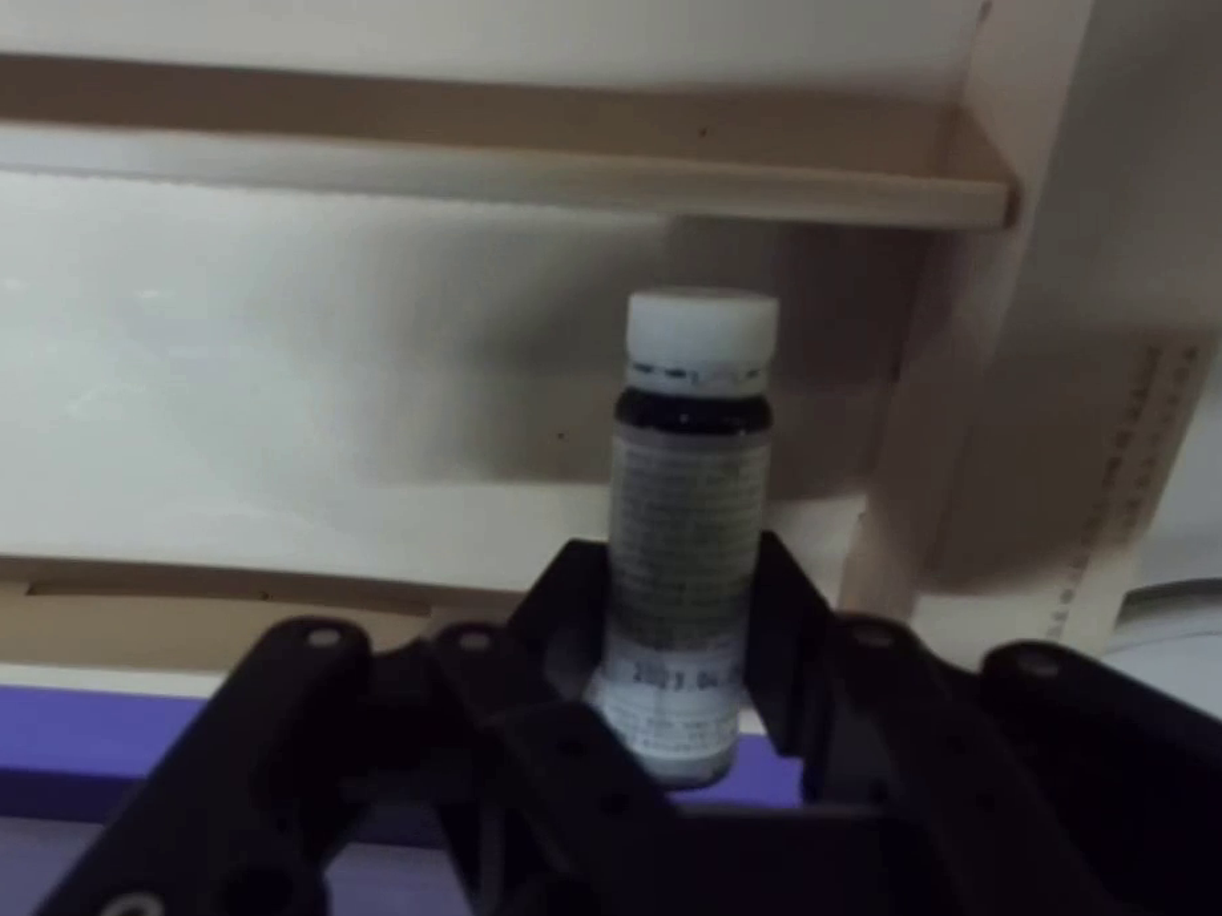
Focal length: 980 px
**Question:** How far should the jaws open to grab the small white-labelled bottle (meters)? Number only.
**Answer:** 0.023

